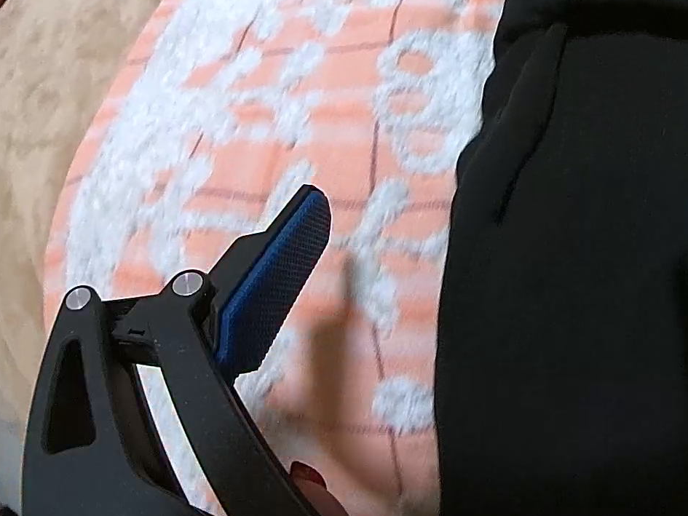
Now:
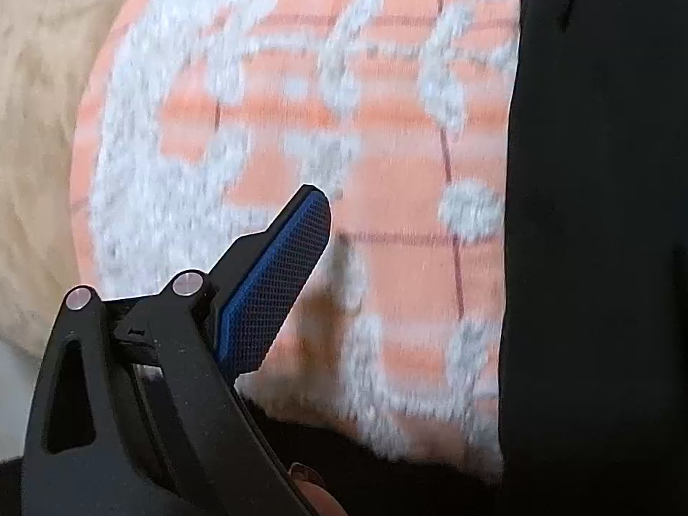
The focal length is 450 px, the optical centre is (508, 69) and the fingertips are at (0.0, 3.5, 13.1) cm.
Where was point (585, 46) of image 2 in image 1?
[525, 232]
